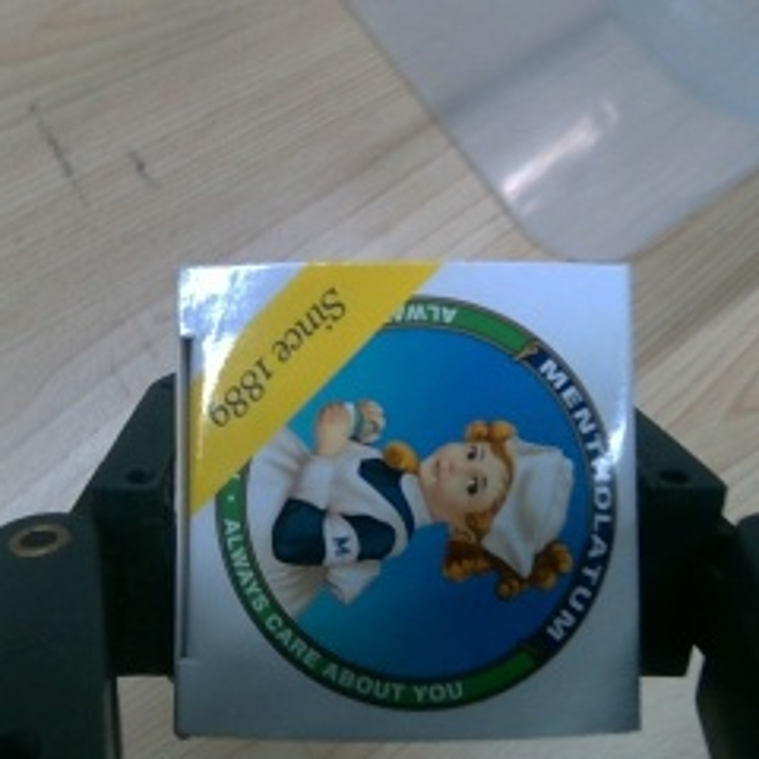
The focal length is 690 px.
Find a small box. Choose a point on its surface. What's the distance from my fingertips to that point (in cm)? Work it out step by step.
Where the fingertips would meet: at (363, 418), depth: about 11.2 cm
Small box: at (409, 602), depth: about 6.9 cm
Forward = object depth - fingertip depth = 6.9 - 11.2 = -4.3 cm
Right of the fingertips: about 0.1 cm
Down from the fingertips: about 1.6 cm
Straight-line distance = sqrt(forward^2 + right^2 + down^2) = sqrt((-4.3)^2 + 0.1^2 + 1.6^2) = 4.6 cm
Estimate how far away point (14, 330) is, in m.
0.205
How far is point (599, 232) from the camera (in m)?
0.218
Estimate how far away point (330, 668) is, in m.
0.069
